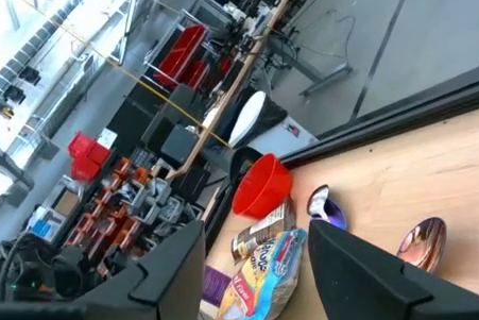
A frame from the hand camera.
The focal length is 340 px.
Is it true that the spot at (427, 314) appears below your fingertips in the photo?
Yes.

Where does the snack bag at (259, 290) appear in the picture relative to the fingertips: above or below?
Below.

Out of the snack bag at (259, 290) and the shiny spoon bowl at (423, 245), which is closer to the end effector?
The shiny spoon bowl.

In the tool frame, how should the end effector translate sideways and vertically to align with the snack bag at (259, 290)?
Right 25 mm, down 168 mm.

